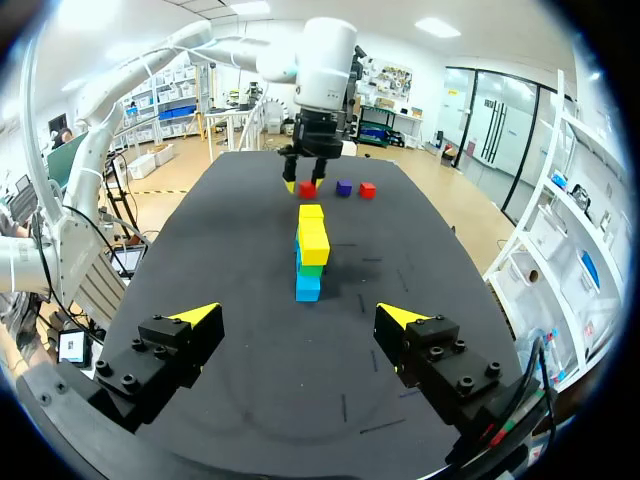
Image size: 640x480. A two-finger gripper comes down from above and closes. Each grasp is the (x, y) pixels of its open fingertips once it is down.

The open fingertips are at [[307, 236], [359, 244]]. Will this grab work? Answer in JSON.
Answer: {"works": false, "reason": "finger_hits_object"}

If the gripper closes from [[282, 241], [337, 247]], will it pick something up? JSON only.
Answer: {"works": true}

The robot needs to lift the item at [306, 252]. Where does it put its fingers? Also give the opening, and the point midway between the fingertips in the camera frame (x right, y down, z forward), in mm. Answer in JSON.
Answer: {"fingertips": [[287, 243], [332, 240]], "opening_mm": 64, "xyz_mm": [6, 12, 294]}

